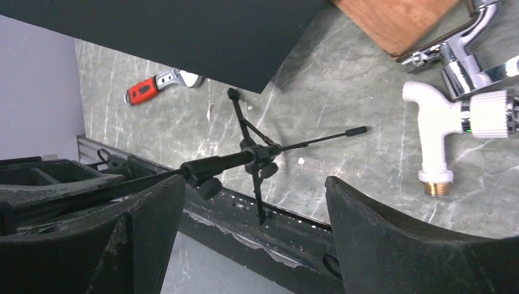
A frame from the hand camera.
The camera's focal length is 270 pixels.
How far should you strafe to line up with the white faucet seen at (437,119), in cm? right by 15.9
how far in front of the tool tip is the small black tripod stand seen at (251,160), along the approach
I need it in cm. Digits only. 9.3
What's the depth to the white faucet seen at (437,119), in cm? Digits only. 23.2
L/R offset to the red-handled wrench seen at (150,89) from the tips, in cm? left by 20.8
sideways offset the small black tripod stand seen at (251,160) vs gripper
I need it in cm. left by 0.9
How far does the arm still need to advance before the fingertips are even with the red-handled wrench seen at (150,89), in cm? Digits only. 31.6
